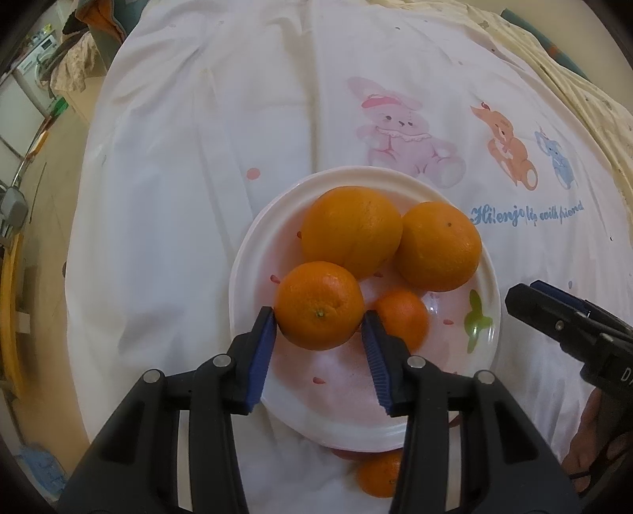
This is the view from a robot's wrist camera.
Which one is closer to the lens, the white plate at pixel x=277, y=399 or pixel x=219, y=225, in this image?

the white plate at pixel x=277, y=399

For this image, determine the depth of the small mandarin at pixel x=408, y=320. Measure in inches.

approx. 5.2 inches

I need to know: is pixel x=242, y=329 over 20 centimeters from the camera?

no

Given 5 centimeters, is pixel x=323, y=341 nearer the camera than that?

no

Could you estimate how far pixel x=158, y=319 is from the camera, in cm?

approx. 12.5 centimeters

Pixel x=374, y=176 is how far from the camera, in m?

approx. 0.173 meters

